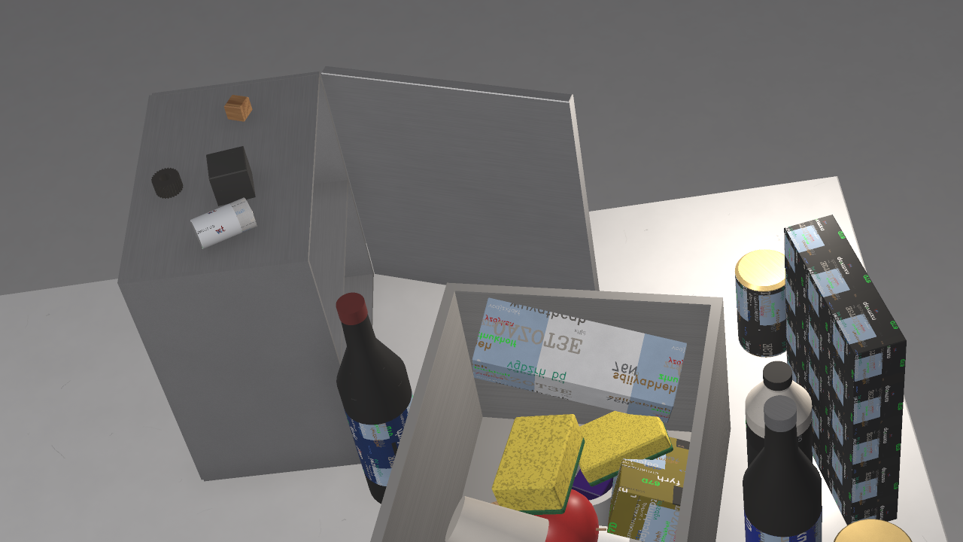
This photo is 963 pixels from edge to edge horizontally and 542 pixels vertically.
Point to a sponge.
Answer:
(620,443)

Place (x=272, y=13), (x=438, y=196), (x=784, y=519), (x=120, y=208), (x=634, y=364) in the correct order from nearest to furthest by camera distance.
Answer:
(x=784, y=519) → (x=634, y=364) → (x=438, y=196) → (x=120, y=208) → (x=272, y=13)

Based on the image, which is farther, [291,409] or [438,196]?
[438,196]

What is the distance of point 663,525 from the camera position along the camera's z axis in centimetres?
173.6

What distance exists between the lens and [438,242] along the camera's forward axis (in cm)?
210.3

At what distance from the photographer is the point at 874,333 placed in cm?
163.1

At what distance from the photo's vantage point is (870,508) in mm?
1799

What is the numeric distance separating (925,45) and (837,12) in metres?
0.23

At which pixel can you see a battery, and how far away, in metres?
(223, 223), 1.760 metres

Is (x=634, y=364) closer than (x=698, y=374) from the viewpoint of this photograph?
Yes

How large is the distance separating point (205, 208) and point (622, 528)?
1.818 ft

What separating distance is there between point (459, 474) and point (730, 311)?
404 millimetres

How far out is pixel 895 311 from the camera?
3.19 meters

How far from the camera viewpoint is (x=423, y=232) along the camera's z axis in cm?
210.0

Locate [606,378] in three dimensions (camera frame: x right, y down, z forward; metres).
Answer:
(0.128, 0.110, 1.748)

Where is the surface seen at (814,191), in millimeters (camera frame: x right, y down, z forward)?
(427, -102, 2187)

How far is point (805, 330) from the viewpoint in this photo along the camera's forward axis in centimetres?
177.5

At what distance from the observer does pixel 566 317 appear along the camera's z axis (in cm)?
177.0

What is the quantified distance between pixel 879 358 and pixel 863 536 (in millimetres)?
183
